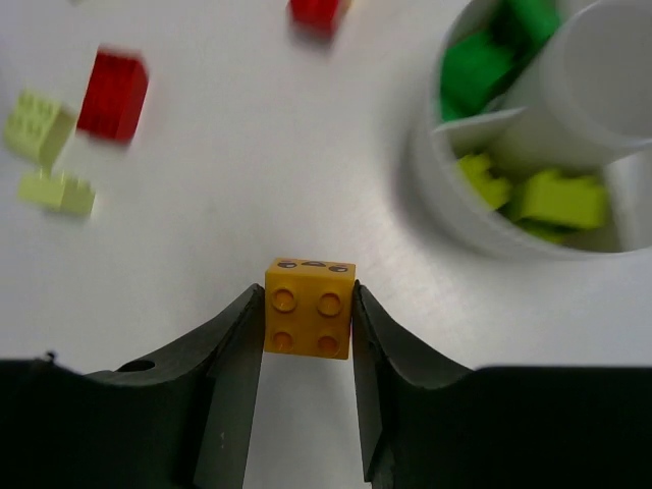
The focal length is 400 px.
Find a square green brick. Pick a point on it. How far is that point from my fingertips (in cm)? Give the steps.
Where the fingertips would meet: at (309, 295), depth ≈ 14.9 cm
Square green brick: at (39, 126), depth ≈ 27.7 cm
Ahead = object depth − fingertip depth = 27.7 − 14.9 = 12.8 cm
Right of the fingertips ≈ -19.6 cm
Down from the fingertips ≈ -10.3 cm
Distance = √(ahead² + right² + down²) = √(12.8² + (-19.6)² + (-10.3)²) = 25.6 cm
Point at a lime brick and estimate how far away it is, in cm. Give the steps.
Pixel: (62, 193)
Edge pixels: (52, 210), (61, 173)
Size in pixels = √((61 − 52)² + (210 − 173)²) = 38 px
Physical size ≈ 2.5 cm
Distance = focal length × physical size / size in pixels = 400 × 2.5 / 38 = 26.3 cm
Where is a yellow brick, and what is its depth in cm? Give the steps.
Pixel: (309, 294)
Edge pixels: (303, 355), (311, 260)
Size in pixels = √((311 − 303)² + (355 − 260)²) = 95 px
Physical size ≈ 3.5 cm
Distance = focal length × physical size / size in pixels = 400 × 3.5 / 95 = 14.7 cm
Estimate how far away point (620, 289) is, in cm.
26.6
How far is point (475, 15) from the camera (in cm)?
20.2
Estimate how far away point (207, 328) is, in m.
0.100
